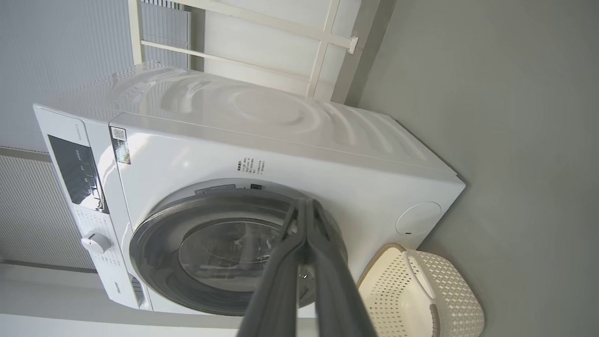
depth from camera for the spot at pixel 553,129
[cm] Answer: I'd estimate 34.6cm.
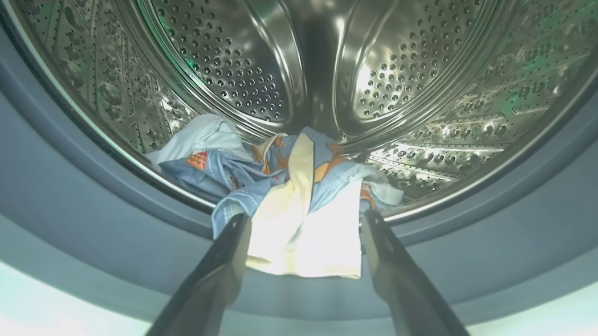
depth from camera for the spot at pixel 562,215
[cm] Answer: I'd estimate 12.5cm.
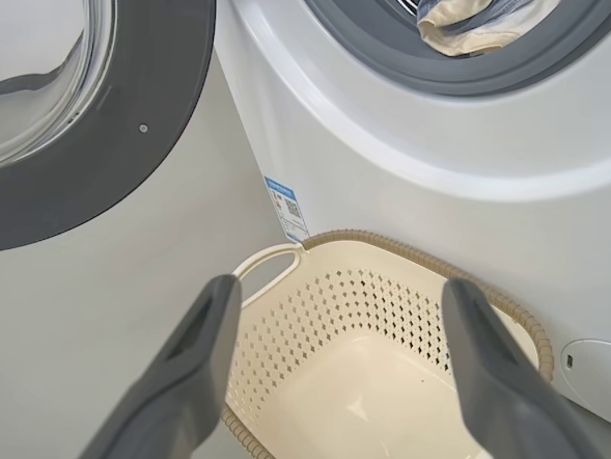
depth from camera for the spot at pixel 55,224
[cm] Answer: I'd estimate 51.0cm.
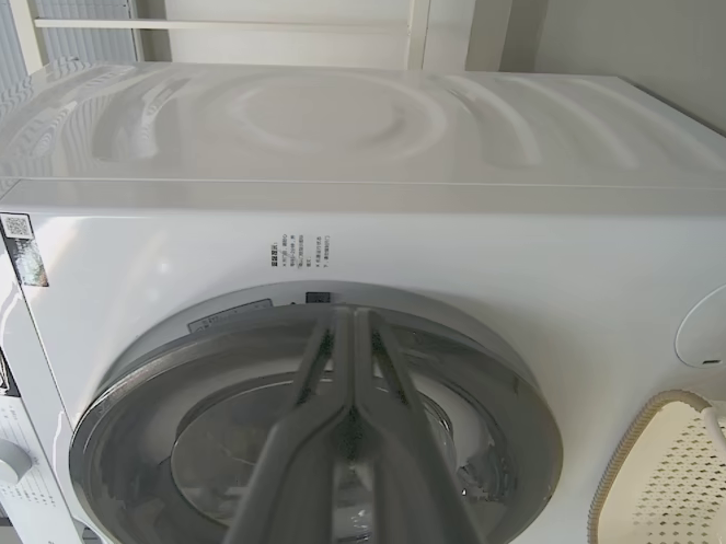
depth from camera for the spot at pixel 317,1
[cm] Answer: I'd estimate 102.2cm.
